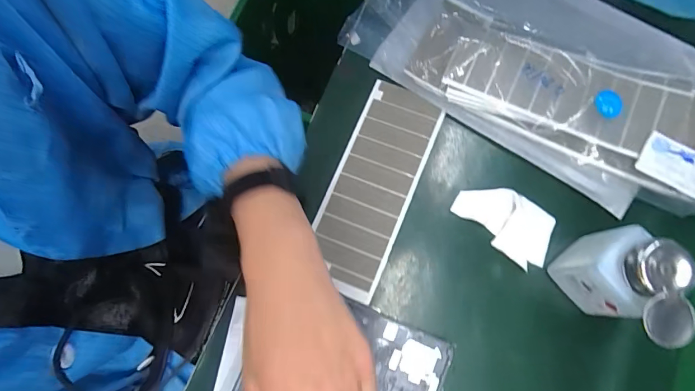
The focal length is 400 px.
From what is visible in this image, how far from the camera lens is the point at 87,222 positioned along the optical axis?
0.30 metres

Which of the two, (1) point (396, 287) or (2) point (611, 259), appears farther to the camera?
(1) point (396, 287)

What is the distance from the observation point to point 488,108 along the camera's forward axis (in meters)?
0.39

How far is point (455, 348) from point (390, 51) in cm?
29.0

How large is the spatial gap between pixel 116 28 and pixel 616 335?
18.71 inches

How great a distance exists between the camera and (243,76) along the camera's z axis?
0.34 meters

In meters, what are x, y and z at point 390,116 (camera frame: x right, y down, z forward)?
(0.044, -0.082, 0.411)

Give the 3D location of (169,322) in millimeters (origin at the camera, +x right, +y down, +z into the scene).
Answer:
(-208, 148, 465)

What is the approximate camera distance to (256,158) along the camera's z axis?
30.1 centimetres

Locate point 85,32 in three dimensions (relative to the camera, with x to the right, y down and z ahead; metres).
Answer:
(-0.179, -0.112, 0.273)

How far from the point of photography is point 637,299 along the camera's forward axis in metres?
0.28

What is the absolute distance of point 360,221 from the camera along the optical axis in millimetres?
390

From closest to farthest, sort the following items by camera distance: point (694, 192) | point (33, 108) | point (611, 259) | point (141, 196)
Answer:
point (33, 108) → point (611, 259) → point (694, 192) → point (141, 196)

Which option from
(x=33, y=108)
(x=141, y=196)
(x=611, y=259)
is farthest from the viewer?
(x=141, y=196)

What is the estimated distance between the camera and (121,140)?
37.5 cm

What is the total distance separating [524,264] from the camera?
0.37m

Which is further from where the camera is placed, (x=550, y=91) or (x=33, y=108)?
(x=550, y=91)

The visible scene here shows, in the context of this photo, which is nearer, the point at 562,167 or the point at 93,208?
the point at 93,208

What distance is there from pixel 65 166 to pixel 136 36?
4.25 inches

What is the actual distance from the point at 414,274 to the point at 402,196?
2.94 inches

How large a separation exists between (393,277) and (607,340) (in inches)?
7.72

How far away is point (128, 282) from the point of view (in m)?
0.38

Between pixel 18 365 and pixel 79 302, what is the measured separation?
2.41 inches
